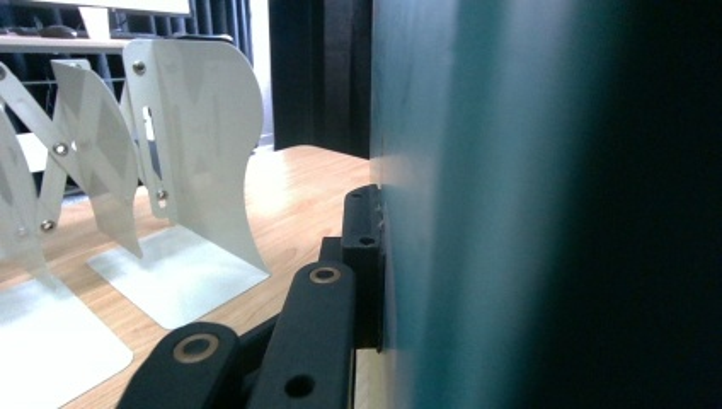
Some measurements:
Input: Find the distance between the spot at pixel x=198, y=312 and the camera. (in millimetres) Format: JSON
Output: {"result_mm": 256}
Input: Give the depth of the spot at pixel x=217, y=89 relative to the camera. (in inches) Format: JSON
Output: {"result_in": 10.7}
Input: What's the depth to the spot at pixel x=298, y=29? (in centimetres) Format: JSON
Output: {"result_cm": 140.7}
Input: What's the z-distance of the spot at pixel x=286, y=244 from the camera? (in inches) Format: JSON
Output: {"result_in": 13.7}
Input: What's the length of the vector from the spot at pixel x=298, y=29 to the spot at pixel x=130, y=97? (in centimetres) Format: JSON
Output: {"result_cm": 124.8}
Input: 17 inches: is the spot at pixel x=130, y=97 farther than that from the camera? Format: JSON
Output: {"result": false}
